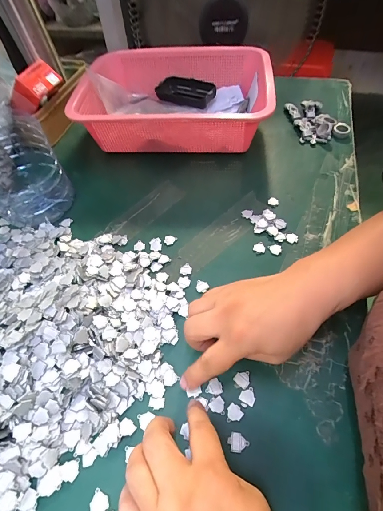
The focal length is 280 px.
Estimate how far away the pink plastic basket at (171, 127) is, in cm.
47.2
